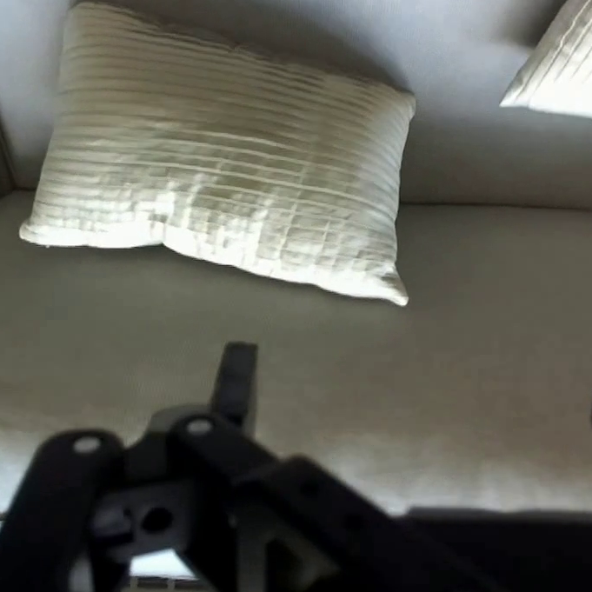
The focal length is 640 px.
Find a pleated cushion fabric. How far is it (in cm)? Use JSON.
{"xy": [226, 149], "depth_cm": 64.7}
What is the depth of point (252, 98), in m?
0.67
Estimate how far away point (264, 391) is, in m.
0.66
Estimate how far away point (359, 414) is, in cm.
64.6
